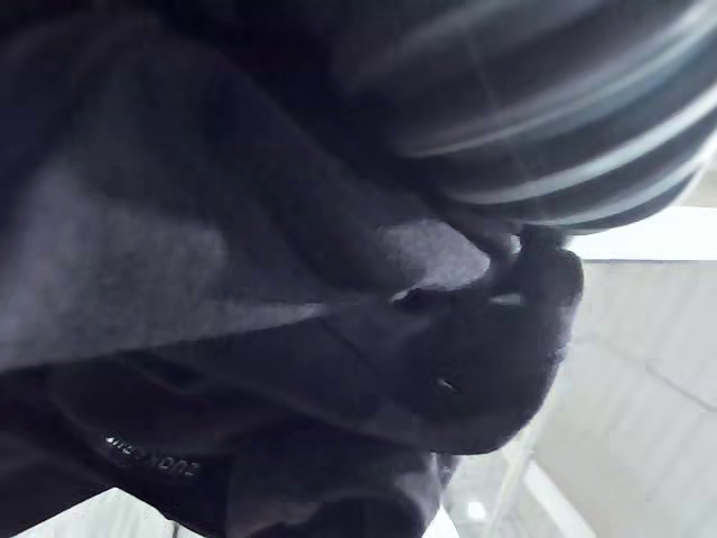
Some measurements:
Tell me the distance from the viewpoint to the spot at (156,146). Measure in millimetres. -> Maybe 58 mm.
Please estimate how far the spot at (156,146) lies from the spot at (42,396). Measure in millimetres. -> About 69 mm, straight-line.
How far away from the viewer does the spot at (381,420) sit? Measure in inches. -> Its depth is about 3.1 in.
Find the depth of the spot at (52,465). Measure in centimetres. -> Its depth is about 9.0 cm.
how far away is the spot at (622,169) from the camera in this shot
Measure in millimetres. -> It's 61 mm away.
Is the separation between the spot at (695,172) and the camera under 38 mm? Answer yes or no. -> No
